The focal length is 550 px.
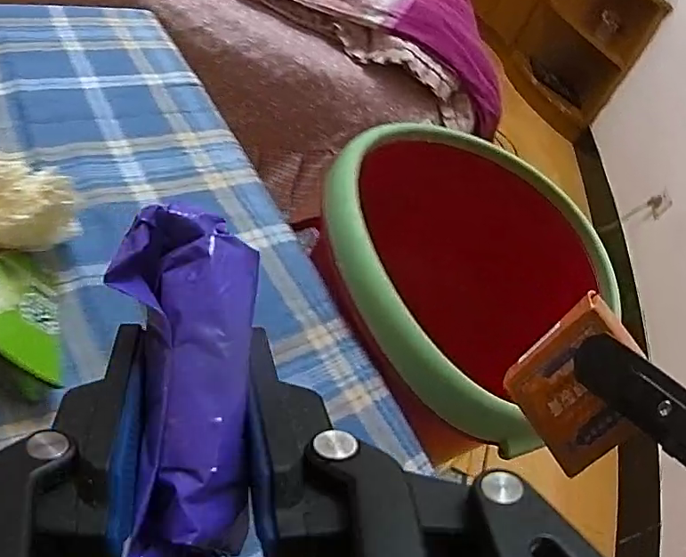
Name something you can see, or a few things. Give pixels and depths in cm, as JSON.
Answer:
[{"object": "crumpled purple wrapper", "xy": [193, 397], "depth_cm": 9.2}, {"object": "pale crumpled wad", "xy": [11, 196], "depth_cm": 19.3}, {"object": "green packet", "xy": [6, 317], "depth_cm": 17.8}, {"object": "orange box", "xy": [562, 388], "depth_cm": 18.7}]

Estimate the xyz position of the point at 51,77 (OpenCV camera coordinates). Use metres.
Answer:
(-0.187, -0.130, 0.301)

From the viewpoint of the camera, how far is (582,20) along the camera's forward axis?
223.1 centimetres

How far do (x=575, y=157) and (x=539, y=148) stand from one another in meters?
0.275

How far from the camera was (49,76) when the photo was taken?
0.302 meters

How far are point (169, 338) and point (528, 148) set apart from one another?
2170 mm

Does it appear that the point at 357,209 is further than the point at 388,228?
No

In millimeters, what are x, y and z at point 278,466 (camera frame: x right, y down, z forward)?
(-9, 29, 80)

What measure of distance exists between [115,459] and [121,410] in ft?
0.038

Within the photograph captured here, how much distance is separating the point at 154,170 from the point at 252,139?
1.537 ft

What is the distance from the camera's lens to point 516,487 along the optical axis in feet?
0.258

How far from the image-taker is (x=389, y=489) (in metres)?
0.077

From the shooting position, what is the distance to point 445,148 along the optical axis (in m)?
0.432

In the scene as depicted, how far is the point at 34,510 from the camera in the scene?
6.2 centimetres

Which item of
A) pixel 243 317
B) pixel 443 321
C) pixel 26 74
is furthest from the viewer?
pixel 443 321

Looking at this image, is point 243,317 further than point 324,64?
No

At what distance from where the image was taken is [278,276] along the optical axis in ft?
0.968

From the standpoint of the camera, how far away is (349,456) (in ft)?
0.272
